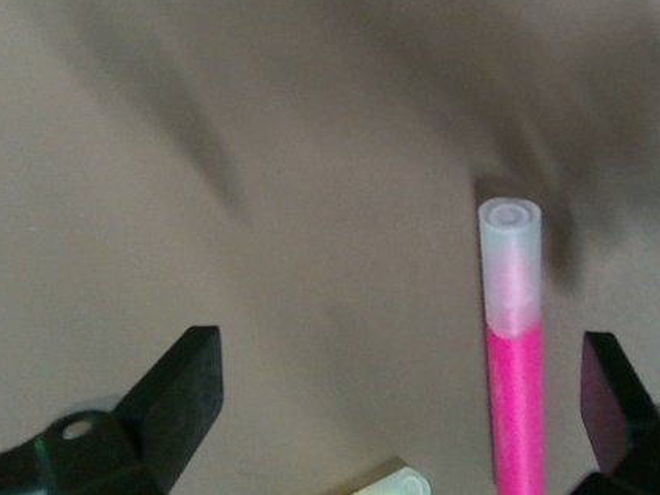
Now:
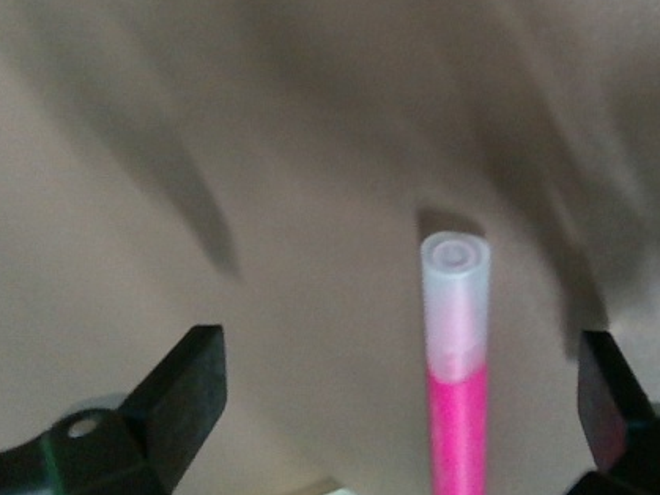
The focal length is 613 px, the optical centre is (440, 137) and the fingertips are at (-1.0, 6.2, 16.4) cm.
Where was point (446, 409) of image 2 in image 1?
[505, 365]
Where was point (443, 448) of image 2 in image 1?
[504, 408]
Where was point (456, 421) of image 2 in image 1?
[514, 379]
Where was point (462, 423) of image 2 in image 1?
[520, 381]
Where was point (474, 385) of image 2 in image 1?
[531, 340]
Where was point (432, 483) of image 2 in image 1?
[492, 452]
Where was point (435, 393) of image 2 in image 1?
[495, 348]
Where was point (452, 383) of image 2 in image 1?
[511, 337]
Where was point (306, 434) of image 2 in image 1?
[371, 411]
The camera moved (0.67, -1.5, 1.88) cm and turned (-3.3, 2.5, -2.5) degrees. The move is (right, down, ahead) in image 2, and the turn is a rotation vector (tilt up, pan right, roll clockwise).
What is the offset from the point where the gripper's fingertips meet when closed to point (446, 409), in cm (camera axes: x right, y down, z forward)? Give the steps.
Same point in image 1: (505, 365)
Lens distortion: small
With the camera's turn undone = (505, 365) rotated by (3.3, -2.5, 2.5) degrees = (468, 327)
Disparity in y = 327 - 409 = -82 px
Pixels from centre = 327 - 137 = 190 px
Depth = (focal length × move down - pixels from centre × move ahead) / disparity = (613 × (-1.5) - 190 × 1.88) / (-82) = (-919.5 - 357.2) / (-82) = -1276.7 / (-82) = 15.6 cm
Right of the camera = (x - centre x) × depth / focal length = (446 - 440) × 15.6 / 613 = 0.2 cm
Down from the camera = (y - centre y) × depth / focal length = (409 - 137) × 15.6 / 613 = 6.9 cm
Offset = (right, down, depth) - fingertips = (0.2, 6.9, 15.6) - (-1.0, 6.2, 16.4) = (1.2, 0.7, -0.8) cm
If I closed now, would that point be between the fingertips? yes
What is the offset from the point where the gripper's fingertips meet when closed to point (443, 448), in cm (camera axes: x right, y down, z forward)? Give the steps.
Same point in image 1: (504, 408)
Lens distortion: small
With the camera's turn undone = (504, 408) rotated by (3.3, -2.5, 2.5) degrees = (465, 368)
Disparity in y = 368 - 448 = -80 px
Pixels from centre = 368 - 137 = 231 px
Depth = (focal length × move down - pixels from centre × move ahead) / disparity = (613 × (-1.5) - 231 × 1.88) / (-80) = (-919.5 - 434.28) / (-80) = -1353.78 / (-80) = 16.9 cm
Right of the camera = (x - centre x) × depth / focal length = (443 - 440) × 16.9 / 613 = 0.1 cm
Down from the camera = (y - centre y) × depth / focal length = (448 - 137) × 16.9 / 613 = 8.6 cm
Offset = (right, down, depth) - fingertips = (0.1, 8.6, 16.9) - (-1.0, 6.2, 16.4) = (1.1, 2.4, 0.5) cm
If I closed now, would that point be between the fingertips? no
